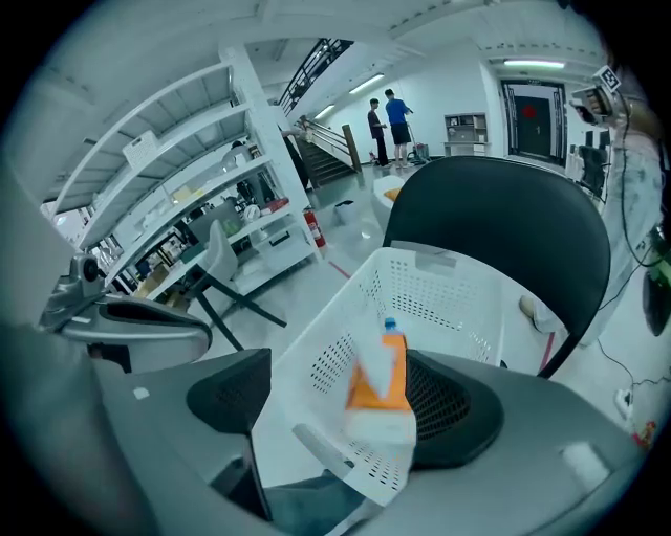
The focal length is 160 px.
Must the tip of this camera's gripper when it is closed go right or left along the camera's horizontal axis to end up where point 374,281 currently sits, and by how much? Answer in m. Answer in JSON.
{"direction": "right", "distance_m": 0.097}

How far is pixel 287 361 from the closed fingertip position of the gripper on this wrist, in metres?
0.156

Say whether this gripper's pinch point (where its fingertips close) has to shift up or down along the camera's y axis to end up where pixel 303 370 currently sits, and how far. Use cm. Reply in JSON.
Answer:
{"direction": "down", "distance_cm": 11.5}

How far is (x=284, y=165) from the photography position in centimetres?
130.9

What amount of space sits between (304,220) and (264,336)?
3.173 ft

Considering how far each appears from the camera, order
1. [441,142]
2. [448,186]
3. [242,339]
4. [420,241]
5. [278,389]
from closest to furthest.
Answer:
1. [278,389]
2. [448,186]
3. [420,241]
4. [242,339]
5. [441,142]

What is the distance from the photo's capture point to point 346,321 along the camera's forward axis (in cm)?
31.2

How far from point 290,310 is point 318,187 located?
337.6 cm

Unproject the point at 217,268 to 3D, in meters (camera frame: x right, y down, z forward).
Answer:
(-0.571, -0.026, 0.662)

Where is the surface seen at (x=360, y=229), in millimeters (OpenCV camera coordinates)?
(279, -507, 1772)

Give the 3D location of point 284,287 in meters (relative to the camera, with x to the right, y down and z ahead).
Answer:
(-0.472, 0.126, 1.416)

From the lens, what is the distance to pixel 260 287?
1537 millimetres

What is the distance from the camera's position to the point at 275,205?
118.7cm

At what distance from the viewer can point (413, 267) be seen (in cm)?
31.6

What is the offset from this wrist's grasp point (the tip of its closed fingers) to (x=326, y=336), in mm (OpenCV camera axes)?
(-10, 61, 169)

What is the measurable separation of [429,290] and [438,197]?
196 mm

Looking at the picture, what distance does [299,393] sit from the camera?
24.0cm

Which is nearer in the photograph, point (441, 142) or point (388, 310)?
point (388, 310)

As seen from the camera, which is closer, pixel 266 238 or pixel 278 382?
pixel 278 382

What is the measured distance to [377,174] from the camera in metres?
3.260

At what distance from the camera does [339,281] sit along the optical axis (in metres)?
1.265

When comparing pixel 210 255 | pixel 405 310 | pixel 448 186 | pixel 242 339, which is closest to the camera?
pixel 448 186

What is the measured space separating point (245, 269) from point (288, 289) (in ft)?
1.685

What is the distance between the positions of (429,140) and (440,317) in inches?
173.75

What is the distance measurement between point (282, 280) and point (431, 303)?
1391 mm

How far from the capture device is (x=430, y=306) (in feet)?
1.121

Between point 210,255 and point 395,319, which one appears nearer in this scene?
point 395,319
